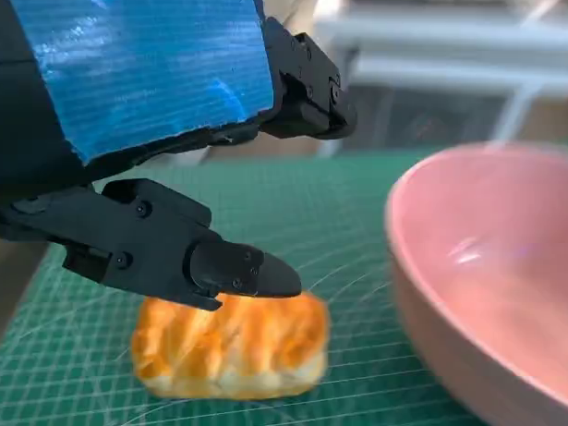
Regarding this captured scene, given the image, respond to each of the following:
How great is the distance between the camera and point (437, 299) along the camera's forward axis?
6.07 inches

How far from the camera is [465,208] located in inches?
10.23

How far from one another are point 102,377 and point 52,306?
74 mm

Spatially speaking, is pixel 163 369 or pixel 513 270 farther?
pixel 513 270

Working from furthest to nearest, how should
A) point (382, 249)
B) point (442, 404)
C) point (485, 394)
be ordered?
point (382, 249), point (442, 404), point (485, 394)

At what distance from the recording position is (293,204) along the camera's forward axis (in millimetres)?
363

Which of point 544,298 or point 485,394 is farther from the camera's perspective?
point 544,298

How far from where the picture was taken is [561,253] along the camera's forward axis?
0.249 meters

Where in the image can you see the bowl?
(490, 286)

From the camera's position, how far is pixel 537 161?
24.7 centimetres

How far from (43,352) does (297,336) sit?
0.532 ft

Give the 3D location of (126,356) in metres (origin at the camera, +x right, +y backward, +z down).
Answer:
(-0.100, -0.226, 0.090)

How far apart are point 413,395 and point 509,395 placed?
87mm

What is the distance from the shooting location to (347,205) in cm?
36.5

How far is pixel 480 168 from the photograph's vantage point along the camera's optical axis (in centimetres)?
25.3

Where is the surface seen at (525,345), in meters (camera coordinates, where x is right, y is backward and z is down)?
(0.157, -0.232, 0.086)

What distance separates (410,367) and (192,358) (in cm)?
13.7

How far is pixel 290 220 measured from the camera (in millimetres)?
343
